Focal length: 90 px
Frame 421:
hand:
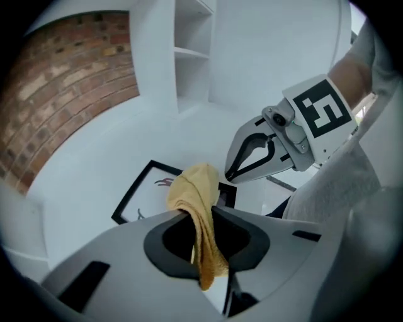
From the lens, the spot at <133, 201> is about 5.8 in away.
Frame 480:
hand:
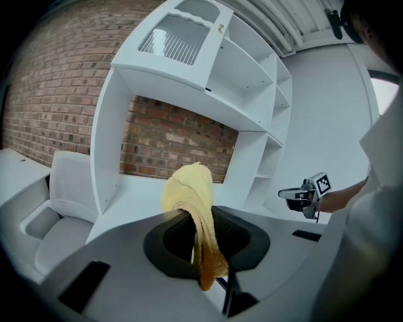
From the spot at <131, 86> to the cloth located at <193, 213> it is 19.2 in.
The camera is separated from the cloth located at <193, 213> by 3.5 in.
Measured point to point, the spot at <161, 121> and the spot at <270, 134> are 25.4 in apart.
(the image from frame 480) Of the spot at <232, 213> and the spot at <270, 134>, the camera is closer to the spot at <232, 213>.
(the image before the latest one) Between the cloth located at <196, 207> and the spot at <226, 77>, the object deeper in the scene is the spot at <226, 77>.
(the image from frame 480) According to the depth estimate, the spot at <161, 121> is 20.1 in from the camera.
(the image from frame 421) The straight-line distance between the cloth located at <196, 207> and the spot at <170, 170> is 5.1 in.
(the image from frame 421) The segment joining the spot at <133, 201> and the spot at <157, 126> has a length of 10.4 in.
